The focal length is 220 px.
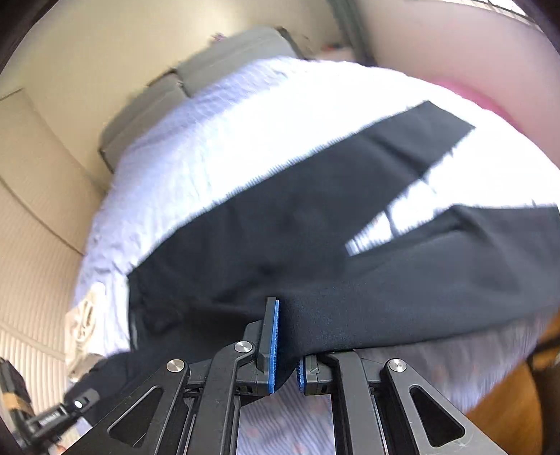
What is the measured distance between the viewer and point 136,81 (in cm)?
134.7

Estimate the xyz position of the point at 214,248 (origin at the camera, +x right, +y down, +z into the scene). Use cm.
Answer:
(-12.2, 3.8, 39.9)

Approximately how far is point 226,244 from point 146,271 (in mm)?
241

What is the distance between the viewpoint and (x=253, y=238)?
0.379 meters

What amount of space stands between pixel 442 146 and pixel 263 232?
1.332ft

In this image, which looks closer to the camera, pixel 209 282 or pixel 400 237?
pixel 400 237

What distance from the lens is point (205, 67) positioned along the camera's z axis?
1.322 m

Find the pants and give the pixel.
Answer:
(318, 247)

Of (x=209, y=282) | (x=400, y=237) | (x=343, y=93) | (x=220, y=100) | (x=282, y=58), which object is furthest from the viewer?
(x=282, y=58)

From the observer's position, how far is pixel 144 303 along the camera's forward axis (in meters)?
0.397

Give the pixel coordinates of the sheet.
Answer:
[217, 146]

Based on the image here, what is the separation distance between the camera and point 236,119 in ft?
2.585

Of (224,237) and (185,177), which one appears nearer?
(224,237)

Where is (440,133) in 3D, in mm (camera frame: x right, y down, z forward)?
(355, -217, 366)

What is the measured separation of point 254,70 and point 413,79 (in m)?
1.011

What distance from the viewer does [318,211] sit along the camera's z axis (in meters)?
0.364

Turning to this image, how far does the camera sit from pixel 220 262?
1.222ft

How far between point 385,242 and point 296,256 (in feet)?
0.438

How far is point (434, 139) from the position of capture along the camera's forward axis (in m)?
0.363

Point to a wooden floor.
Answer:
[512, 414]
